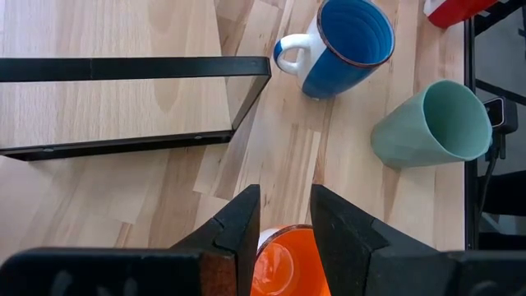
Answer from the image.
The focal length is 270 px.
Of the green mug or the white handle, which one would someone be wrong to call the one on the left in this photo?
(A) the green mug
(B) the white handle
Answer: (A)
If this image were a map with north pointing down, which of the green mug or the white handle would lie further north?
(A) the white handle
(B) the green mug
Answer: (B)
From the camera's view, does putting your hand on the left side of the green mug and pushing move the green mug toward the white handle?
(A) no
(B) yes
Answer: (A)
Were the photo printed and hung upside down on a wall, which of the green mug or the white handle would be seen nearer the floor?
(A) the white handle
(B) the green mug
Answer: (A)
